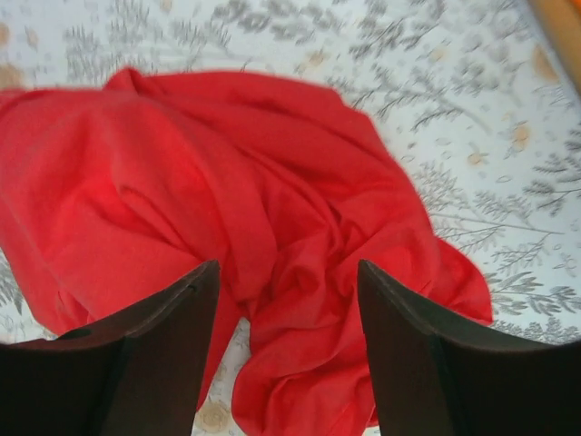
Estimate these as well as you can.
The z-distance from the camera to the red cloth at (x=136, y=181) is 21.6 centimeters.
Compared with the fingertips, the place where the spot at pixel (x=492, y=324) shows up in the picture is lower.
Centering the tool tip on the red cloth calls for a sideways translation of 9.3 centimeters to the left.
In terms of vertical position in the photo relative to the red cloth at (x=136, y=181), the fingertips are further down.
